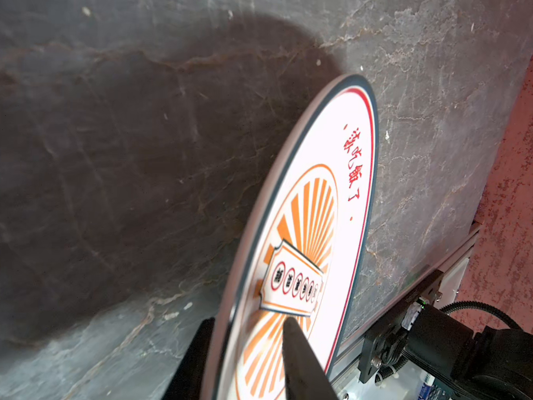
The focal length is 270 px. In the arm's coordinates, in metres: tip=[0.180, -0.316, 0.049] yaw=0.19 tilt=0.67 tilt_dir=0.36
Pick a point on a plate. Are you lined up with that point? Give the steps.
Plate: at (316, 201)
Going straight down, the gripper lands at: (200, 274)
Offset right in the picture ≈ 0.065 m
Offset up in the picture ≈ 0.021 m
Picture right, in the arm's axes = (cos(yaw), sin(yaw)) = (cos(0.19), sin(0.19)) = (0.982, 0.189)
Picture up, in the arm's axes = (-sin(yaw), cos(yaw)) = (-0.189, 0.982)
Move = offset right * picture right + offset up * picture up = 0.065 * (0.982, 0.189) + 0.021 * (-0.189, 0.982) = (0.060, 0.033) m
Target = tip + move = (0.180, -0.316) + (0.060, 0.033) = (0.240, -0.283) m
Length of the move = sqrt(0.060^2 + 0.033^2) = 0.068 m
Lined up (within 0.02 m)? 0.068 >= 0.02, so no
